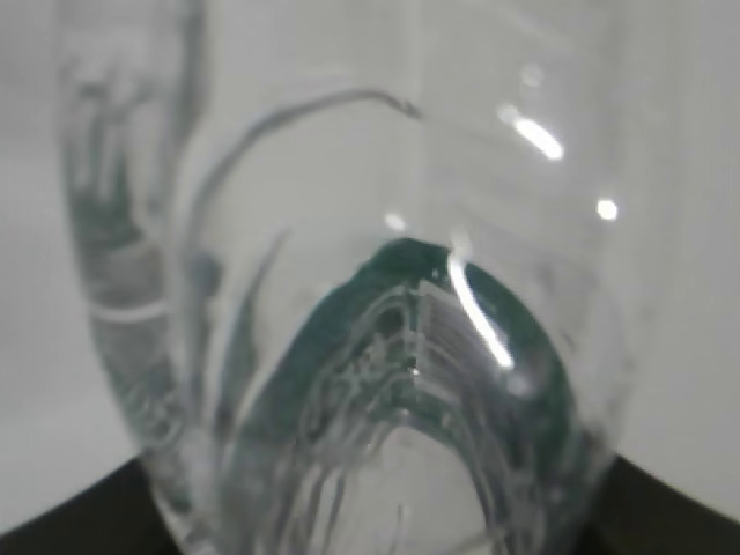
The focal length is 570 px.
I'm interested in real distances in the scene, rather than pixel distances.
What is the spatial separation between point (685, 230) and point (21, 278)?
0.371 meters

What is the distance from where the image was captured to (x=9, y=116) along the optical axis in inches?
7.90

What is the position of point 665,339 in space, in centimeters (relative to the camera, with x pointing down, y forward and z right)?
(5.2, 36.4, 18.6)

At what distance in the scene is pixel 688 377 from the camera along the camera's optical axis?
36.3 cm

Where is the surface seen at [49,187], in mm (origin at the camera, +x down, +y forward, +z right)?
(-27, 222, -126)

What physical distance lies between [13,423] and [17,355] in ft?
0.090

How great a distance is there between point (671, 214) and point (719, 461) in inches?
6.16

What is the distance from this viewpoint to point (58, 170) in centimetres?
22.5

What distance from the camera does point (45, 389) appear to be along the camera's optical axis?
0.775ft

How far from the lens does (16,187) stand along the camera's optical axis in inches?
8.20

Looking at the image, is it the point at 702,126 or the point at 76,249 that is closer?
the point at 76,249

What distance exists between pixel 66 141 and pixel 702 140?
1.200ft

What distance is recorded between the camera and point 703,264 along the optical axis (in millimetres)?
370

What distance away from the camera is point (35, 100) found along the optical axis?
0.689 ft

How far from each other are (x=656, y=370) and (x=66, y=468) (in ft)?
1.112

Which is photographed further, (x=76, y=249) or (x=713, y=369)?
(x=713, y=369)

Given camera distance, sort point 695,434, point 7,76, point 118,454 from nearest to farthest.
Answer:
point 7,76 → point 118,454 → point 695,434

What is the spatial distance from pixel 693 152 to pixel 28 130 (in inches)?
14.68

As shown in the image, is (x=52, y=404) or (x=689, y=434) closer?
(x=52, y=404)

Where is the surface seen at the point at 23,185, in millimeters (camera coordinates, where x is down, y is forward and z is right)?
(-26, 211, -128)

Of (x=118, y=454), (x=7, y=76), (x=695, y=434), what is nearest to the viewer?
(x=7, y=76)

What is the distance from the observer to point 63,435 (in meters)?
0.250

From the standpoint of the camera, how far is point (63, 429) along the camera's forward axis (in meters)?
0.249
